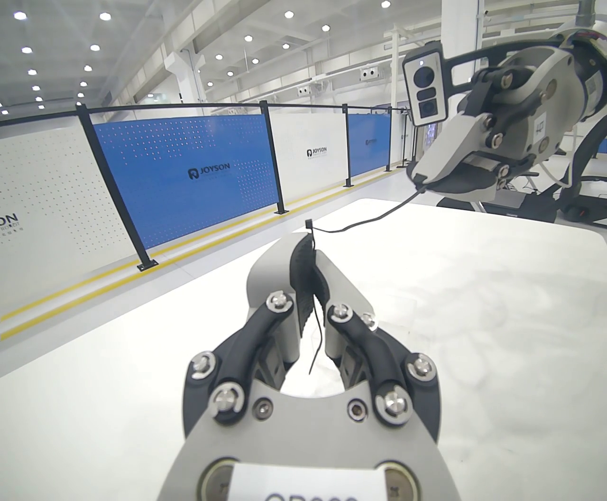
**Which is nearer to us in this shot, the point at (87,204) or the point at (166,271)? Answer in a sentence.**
Measured from the camera, the closer of the point at (87,204) and the point at (166,271) is the point at (87,204).

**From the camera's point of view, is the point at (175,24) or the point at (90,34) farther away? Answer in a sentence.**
Measured from the camera, the farther of the point at (90,34) and the point at (175,24) is the point at (175,24).

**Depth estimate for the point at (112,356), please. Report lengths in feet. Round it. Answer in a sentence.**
The distance between the lens and the point at (112,356) is 1 ft.

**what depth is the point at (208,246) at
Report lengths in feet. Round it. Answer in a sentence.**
The distance between the lens and the point at (208,246) is 7 ft.

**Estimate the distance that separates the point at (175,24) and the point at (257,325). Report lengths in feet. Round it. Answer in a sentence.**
The point at (175,24) and the point at (257,325) are 20 ft apart.

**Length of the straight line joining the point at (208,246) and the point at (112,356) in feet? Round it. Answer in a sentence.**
Between the point at (208,246) and the point at (112,356), the distance is 6 ft.

